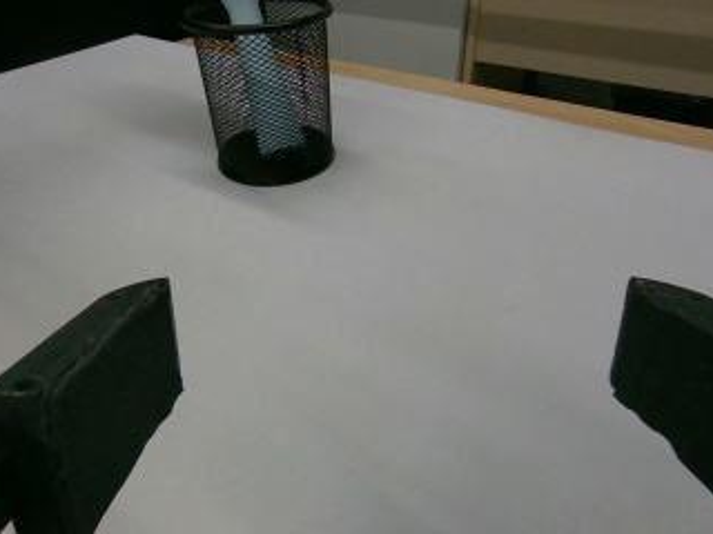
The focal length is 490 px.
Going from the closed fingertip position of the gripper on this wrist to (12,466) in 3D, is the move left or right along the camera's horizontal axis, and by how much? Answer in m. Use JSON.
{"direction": "left", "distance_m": 0.049}

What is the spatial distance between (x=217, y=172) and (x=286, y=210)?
0.247 ft

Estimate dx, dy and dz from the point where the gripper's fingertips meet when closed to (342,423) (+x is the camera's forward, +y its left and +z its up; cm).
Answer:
(6.9, 1.3, -5.1)

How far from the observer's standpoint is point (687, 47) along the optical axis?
1147 mm

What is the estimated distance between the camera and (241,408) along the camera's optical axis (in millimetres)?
188

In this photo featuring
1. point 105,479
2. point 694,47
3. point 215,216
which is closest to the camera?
point 105,479

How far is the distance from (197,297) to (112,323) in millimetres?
171

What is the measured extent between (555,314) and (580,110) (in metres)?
0.301

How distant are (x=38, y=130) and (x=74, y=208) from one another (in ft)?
0.492

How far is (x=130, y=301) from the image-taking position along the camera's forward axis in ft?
0.261

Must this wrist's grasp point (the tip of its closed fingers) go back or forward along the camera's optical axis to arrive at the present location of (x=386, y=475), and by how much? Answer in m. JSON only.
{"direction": "forward", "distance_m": 0.054}

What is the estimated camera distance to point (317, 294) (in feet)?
0.780

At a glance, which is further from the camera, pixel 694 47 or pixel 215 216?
pixel 694 47

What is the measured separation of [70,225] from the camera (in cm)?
28.8

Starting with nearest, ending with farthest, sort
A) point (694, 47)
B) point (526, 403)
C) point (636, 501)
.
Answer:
point (636, 501)
point (526, 403)
point (694, 47)

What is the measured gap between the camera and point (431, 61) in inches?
58.44

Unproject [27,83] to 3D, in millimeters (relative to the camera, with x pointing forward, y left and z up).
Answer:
(489, 338, 189)

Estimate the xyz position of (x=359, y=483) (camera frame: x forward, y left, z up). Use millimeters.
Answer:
(164, -1, -74)

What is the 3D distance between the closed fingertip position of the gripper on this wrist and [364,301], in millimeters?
121

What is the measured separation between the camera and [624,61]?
48.65 inches

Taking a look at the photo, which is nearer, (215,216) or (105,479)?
(105,479)

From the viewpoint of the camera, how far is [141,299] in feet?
0.263

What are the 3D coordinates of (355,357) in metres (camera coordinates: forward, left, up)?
(0.207, 0.000, -0.039)

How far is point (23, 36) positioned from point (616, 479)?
109.7 centimetres

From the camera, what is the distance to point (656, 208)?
29.0cm

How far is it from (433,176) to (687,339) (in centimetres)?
25.9

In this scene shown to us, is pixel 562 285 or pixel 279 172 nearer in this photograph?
pixel 562 285
